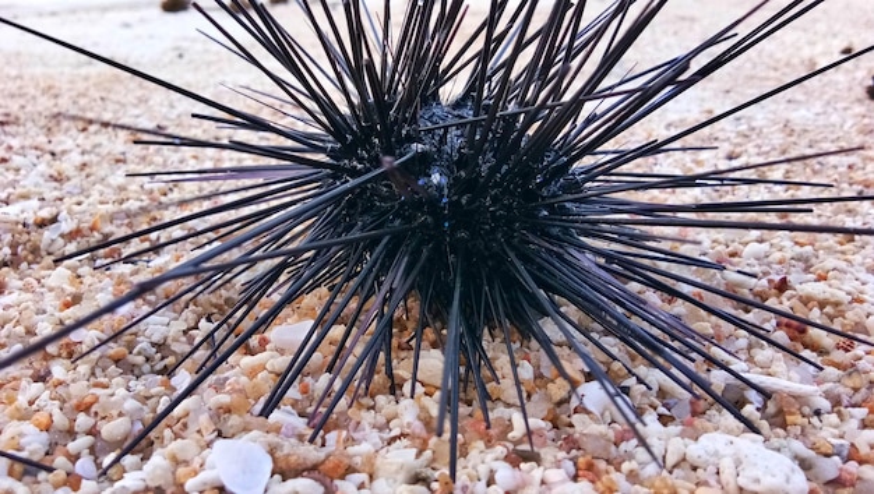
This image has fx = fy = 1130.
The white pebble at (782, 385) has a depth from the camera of 0.242 m.
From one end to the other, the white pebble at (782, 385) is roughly 0.017 m.
